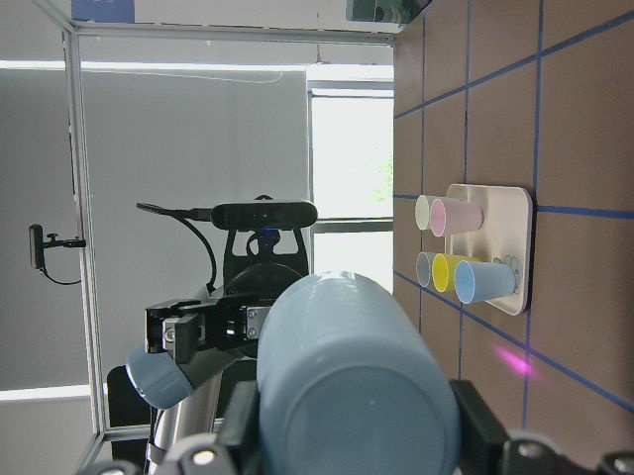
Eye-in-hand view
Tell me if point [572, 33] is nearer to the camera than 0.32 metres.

no

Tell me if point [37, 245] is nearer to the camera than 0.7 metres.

no

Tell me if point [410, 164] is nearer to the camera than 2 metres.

yes

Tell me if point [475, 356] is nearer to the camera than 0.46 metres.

no

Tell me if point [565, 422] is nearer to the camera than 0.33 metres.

no

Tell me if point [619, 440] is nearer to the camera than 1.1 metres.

yes

